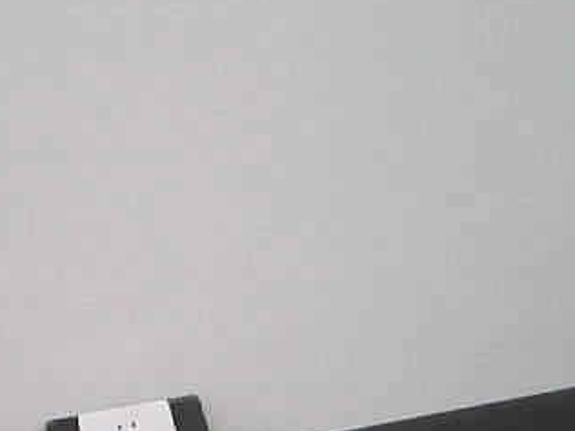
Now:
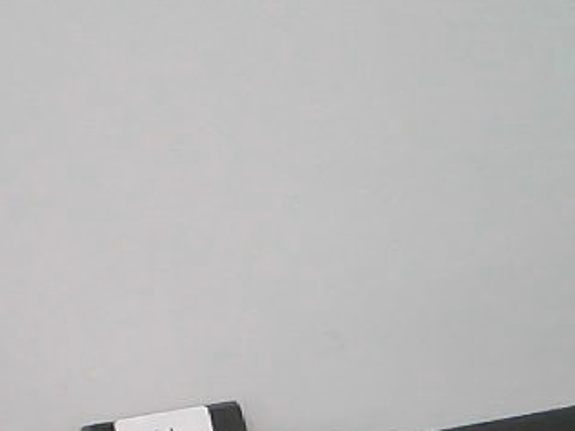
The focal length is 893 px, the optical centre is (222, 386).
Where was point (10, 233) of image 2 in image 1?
out of view
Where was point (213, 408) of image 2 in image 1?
[174, 402]
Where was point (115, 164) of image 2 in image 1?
[75, 166]
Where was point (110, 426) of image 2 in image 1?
[73, 420]
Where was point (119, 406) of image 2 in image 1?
[81, 401]
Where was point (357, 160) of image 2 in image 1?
[309, 163]
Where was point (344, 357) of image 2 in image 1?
[300, 352]
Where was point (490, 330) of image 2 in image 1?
[438, 325]
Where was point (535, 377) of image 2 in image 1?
[482, 370]
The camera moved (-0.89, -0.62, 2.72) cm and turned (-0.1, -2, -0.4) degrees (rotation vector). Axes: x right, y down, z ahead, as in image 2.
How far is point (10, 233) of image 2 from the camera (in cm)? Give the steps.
Match in image 1: out of view, so can't triangulate
Depth ≈ 73.1 cm
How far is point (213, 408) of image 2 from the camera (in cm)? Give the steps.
Match in image 1: (174, 402)
Lens distortion: small
Corrected for the turn = (174, 402) rotated by (0.1, 2, 0.4) degrees = (205, 400)
Parallax in x = 205 - 213 = -8 px, too small to triangulate
Depth ≈ 80.7 cm
